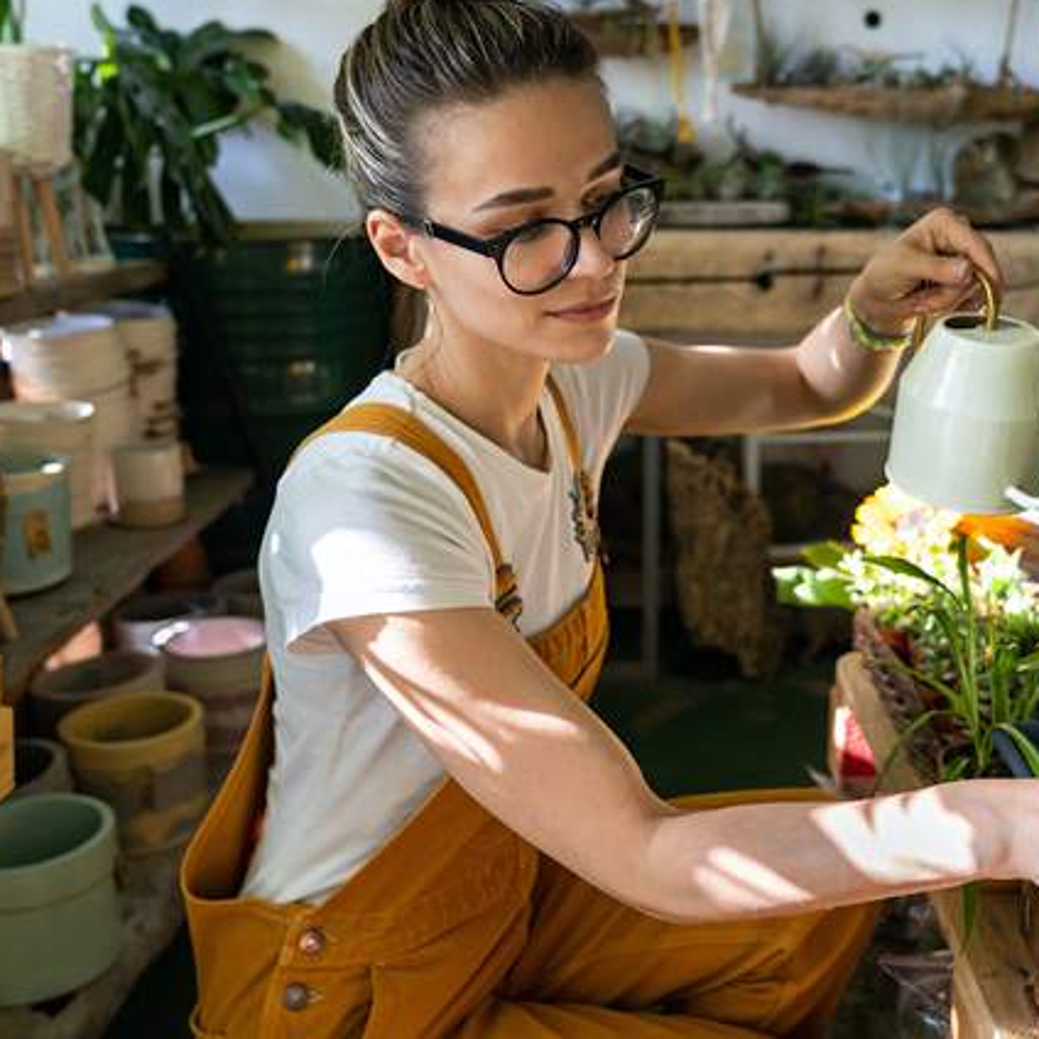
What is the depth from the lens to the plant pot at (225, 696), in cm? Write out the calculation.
Edges: (215, 614), (215, 780)
Actual size across the line of sight ≈ 29.2 cm
Apparent size = 780 - 614 = 166 px
Focal length ≈ 1330 px
Distance = focal length × actual size / apparent size = 1330 × 29.2 / 166 = 234.0 cm
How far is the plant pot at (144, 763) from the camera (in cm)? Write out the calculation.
Edges: (135, 691), (135, 855)
Actual size across the line of sight ≈ 25.5 cm
Apparent size = 855 - 691 = 164 px
Distance = focal length × actual size / apparent size = 1330 × 25.5 / 164 = 206.8 cm
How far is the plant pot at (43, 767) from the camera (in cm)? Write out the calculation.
Edges: (14, 784), (73, 784)
Actual size across the line of sight ≈ 8.9 cm
Apparent size = 73 - 14 = 59 px
Distance = focal length × actual size / apparent size = 1330 × 8.9 / 59 = 200.6 cm
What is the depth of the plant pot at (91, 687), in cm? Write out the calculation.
Edges: (28, 720), (161, 661)
Actual size across the line of sight ≈ 25.2 cm
Apparent size = √((161 - 28)² + (720 - 661)²) = 145 px
Distance = focal length × actual size / apparent size = 1330 × 25.2 / 145 = 231.1 cm
